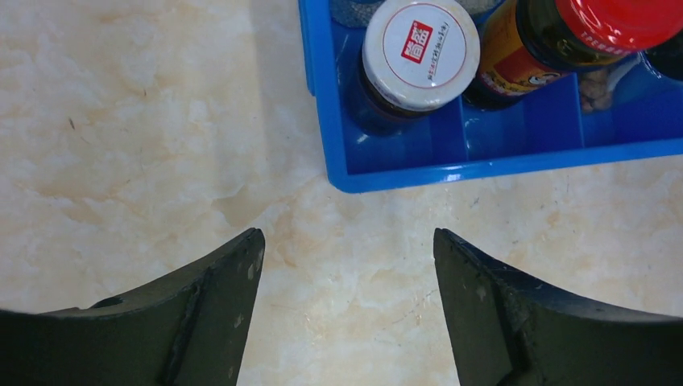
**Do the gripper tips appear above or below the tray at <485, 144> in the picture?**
below

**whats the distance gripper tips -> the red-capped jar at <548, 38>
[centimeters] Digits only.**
14

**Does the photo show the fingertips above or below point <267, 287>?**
above

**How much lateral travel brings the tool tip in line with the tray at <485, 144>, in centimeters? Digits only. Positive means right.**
11

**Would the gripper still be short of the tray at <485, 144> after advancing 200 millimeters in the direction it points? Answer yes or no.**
no

